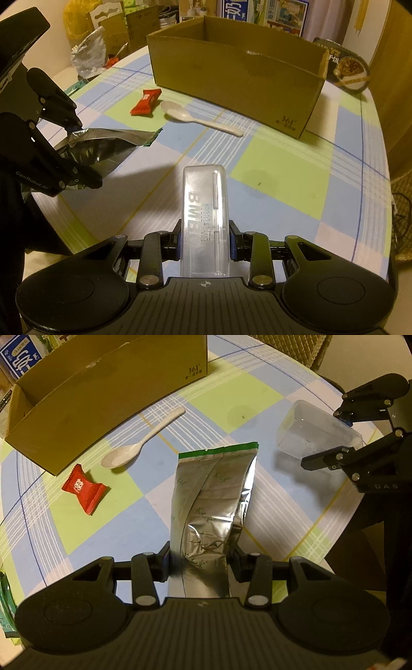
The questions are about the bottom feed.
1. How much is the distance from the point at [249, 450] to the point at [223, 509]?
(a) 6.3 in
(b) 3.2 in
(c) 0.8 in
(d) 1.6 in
(d)
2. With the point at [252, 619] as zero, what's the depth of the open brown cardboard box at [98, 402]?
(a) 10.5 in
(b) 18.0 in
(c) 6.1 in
(c)
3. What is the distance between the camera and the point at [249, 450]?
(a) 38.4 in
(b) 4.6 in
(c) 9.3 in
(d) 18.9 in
(b)
